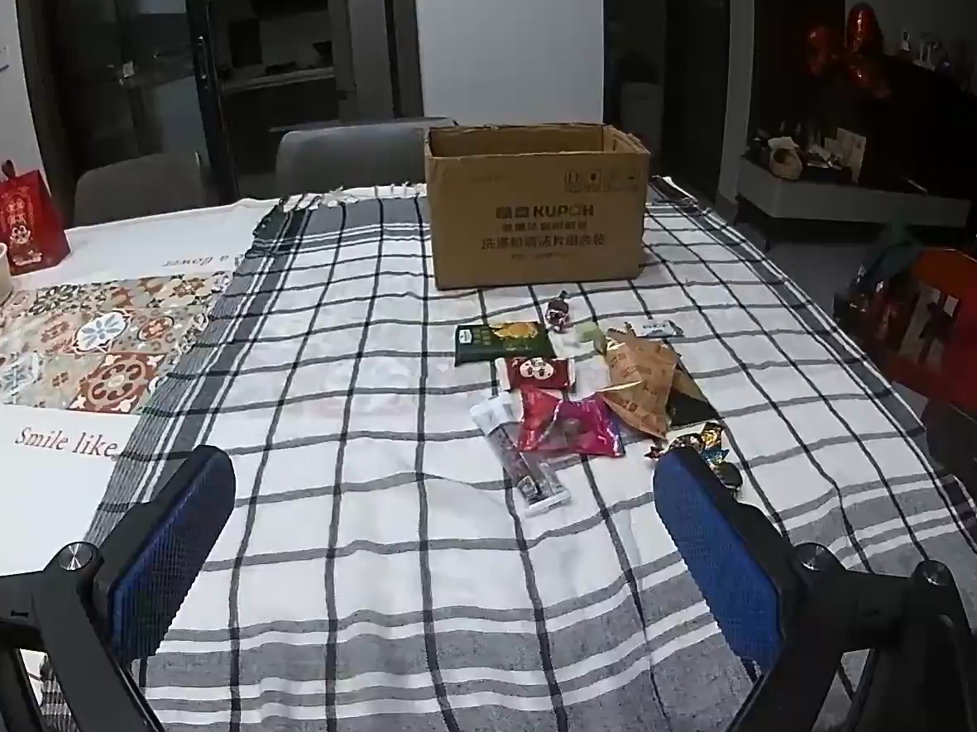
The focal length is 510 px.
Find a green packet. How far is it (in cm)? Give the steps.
Position in the image: (507, 337)
Endpoints: (455, 345), (548, 338)
Size in pixels = √((548 − 455)² + (345 − 338)²) = 93 px
Real size ≈ 8.7 cm
Distance from the camera = focal length × real size / size in pixels = 510 × 8.7 / 93 = 47.7 cm
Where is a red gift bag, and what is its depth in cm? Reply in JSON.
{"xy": [25, 215], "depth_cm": 69.1}
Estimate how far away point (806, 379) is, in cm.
38.2
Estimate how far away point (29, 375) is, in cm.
45.8
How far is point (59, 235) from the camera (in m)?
0.754
